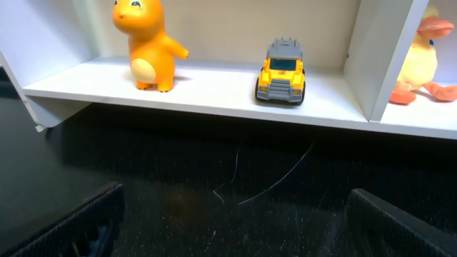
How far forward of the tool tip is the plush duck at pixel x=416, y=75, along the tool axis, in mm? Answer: I'd say 244 millimeters.
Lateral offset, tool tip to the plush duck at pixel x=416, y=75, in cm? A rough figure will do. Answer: Just about 24 centimeters to the right.
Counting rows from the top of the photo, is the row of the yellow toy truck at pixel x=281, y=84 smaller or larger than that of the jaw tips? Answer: The row number is smaller for the yellow toy truck at pixel x=281, y=84.
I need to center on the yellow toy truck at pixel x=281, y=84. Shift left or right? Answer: Right, as far as I can tell.
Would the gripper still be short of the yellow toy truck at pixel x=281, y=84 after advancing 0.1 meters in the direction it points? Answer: Yes
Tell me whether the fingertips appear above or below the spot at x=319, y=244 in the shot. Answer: The fingertips appear above the spot at x=319, y=244 in the shot.
